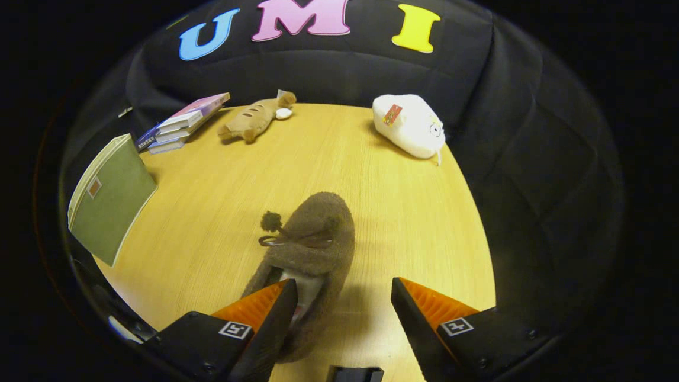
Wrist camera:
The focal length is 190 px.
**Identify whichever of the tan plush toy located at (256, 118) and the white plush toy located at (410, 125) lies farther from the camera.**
The more distant is the tan plush toy.

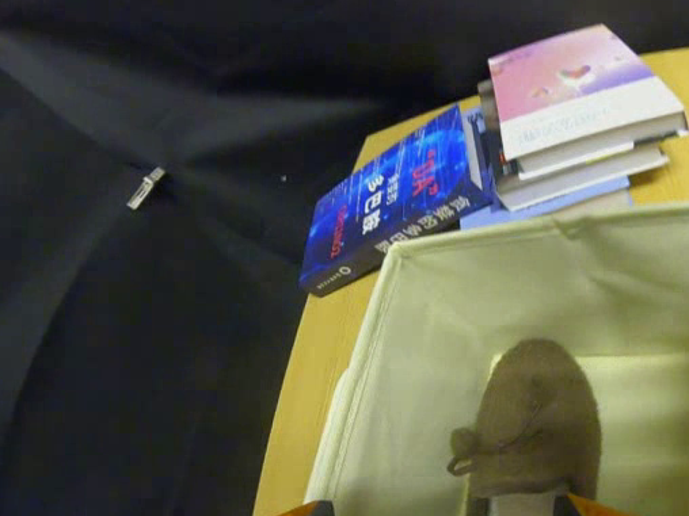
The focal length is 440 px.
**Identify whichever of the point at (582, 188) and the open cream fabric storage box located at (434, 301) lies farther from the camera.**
The more distant is the point at (582, 188).

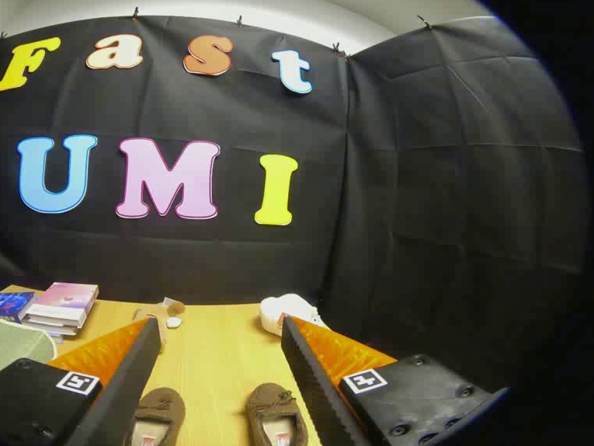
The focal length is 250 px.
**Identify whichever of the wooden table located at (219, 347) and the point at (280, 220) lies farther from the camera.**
The more distant is the point at (280, 220).

